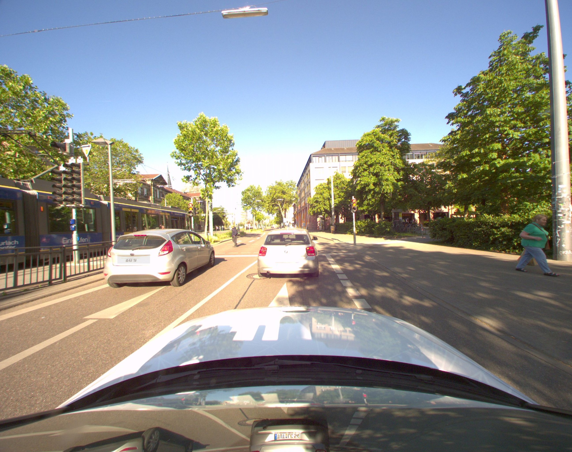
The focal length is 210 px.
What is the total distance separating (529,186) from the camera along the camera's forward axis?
1048 centimetres

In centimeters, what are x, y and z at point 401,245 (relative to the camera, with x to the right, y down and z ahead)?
(697, 127, 1337)

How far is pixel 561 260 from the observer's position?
691 cm

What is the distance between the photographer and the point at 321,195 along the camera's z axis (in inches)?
1439

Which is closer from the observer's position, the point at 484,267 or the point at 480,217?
the point at 484,267

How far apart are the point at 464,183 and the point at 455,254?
217 inches

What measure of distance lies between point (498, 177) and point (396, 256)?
6156mm

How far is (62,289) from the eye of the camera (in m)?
5.00

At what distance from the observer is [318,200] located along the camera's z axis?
36776 mm

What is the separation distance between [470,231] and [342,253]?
21.2 feet

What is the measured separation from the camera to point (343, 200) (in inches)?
1209

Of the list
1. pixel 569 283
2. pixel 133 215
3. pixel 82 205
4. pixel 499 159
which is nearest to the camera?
pixel 569 283

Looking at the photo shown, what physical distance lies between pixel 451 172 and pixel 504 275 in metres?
8.50

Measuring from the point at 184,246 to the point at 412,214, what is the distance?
6711 cm

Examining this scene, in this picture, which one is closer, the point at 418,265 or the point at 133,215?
the point at 418,265

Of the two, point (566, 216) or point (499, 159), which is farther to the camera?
point (499, 159)

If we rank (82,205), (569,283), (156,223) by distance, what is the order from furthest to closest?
(156,223)
(82,205)
(569,283)

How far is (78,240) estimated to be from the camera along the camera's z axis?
28.5 feet

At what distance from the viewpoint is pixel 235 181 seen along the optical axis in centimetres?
1893

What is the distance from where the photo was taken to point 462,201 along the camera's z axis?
23.4m

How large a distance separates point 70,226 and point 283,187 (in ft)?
229

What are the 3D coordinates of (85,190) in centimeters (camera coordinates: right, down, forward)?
(-819, -134, 856)

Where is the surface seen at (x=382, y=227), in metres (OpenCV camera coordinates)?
(8.66, 0.22, 20.15)
